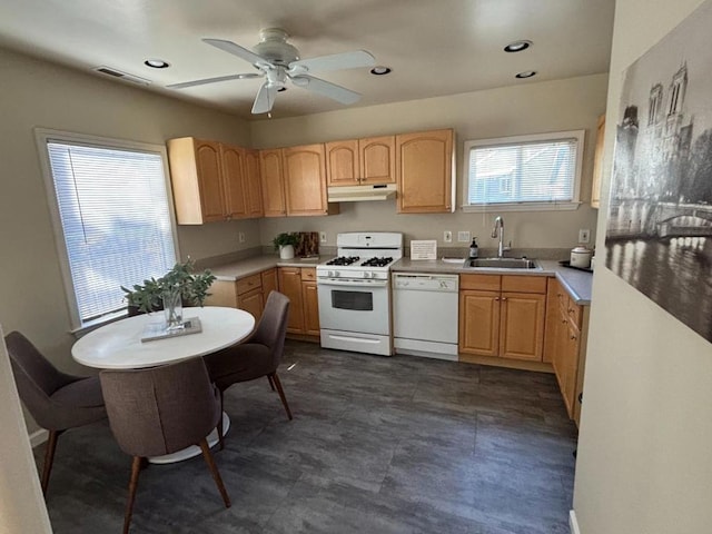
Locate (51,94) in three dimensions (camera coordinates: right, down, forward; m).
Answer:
(-2.13, -1.21, 2.49)

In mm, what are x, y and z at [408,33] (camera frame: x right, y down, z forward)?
(324, -1429, 2182)

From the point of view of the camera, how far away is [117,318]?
116 inches

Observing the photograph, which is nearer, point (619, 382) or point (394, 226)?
point (619, 382)

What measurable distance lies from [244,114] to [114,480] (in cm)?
360

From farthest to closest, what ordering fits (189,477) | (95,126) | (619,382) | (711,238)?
(95,126), (189,477), (619,382), (711,238)

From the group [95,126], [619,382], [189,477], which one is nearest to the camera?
[619,382]

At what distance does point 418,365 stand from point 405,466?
1.33 m

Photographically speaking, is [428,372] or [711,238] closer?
[711,238]

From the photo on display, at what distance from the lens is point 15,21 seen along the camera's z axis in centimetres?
190

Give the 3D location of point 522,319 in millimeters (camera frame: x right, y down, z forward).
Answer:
(1439, 457, 3078)

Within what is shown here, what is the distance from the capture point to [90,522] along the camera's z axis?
1.81 meters

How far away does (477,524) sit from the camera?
5.61 ft

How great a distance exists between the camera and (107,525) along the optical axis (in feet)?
5.86

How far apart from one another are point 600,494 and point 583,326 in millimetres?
1118

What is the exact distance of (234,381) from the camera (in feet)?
7.72

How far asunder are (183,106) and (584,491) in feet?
13.8

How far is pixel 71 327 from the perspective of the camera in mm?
2648

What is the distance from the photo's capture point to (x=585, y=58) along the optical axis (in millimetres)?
2678

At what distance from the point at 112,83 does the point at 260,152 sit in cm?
153

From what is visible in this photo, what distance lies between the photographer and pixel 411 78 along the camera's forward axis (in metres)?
3.01

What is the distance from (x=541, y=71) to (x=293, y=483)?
3.55 meters

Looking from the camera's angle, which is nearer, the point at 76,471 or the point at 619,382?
the point at 619,382
